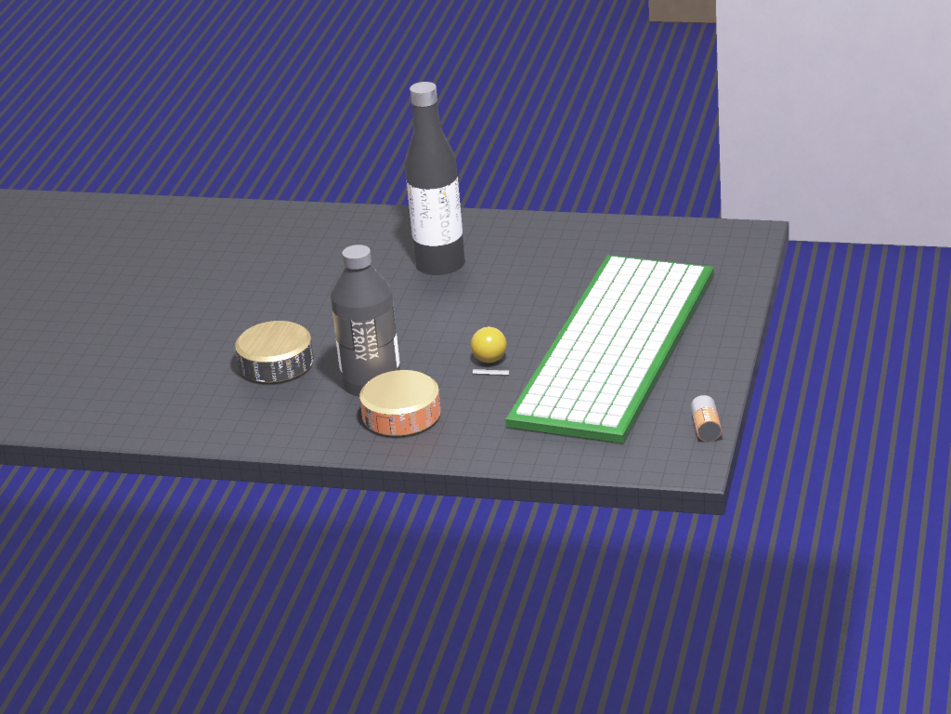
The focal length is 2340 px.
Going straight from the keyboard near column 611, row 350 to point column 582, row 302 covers 0.11 m.
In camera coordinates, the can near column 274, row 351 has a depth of 2.60 m.
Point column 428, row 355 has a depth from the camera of 2.63 m.
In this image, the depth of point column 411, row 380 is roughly 2.52 m.
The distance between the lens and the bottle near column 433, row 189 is 2.72 m.
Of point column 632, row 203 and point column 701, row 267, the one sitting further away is point column 632, row 203.
